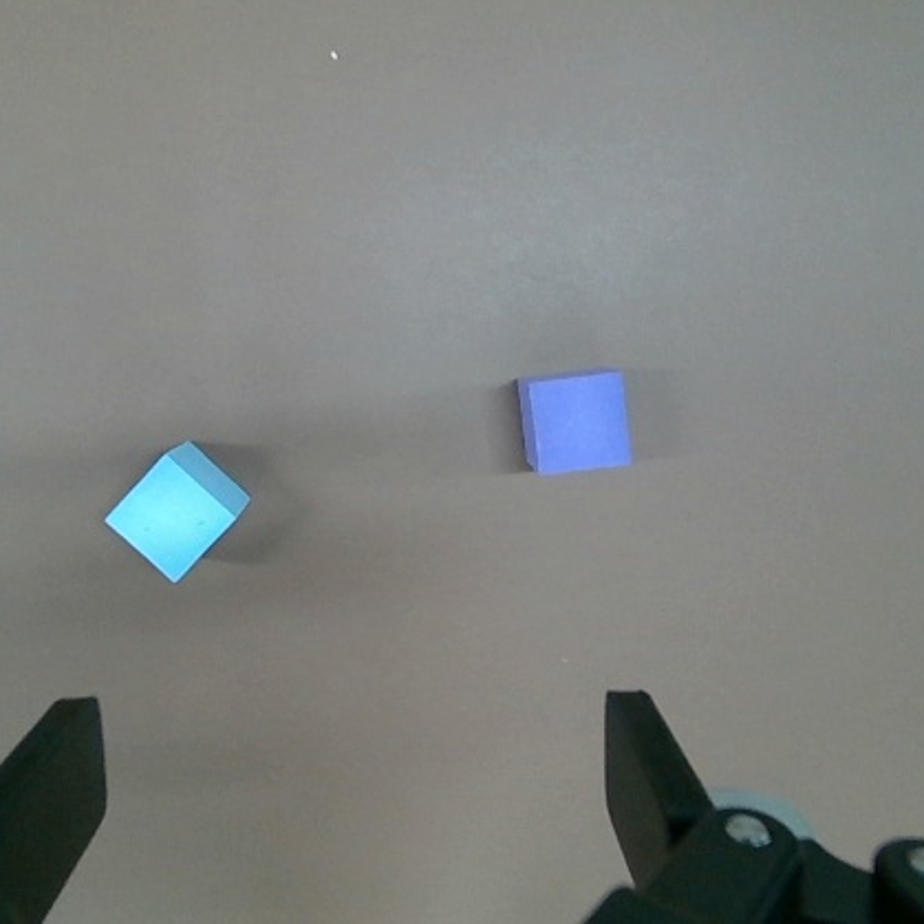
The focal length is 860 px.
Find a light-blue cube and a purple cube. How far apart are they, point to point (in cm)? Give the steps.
Light-blue cube: pixel (181, 503), depth ≈ 54.0 cm
Purple cube: pixel (574, 411), depth ≈ 53.4 cm
Gap in the image plane ≈ 25.4 cm
Depth gap = 54.0 - 53.4 = 0.6 cm
Distance = √(gap in the image plane² + depth gap²) = √(25.4² + 0.6²) = 25.4 cm
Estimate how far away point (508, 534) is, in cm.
60.6
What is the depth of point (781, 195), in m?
0.586
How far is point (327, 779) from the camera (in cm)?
62.1
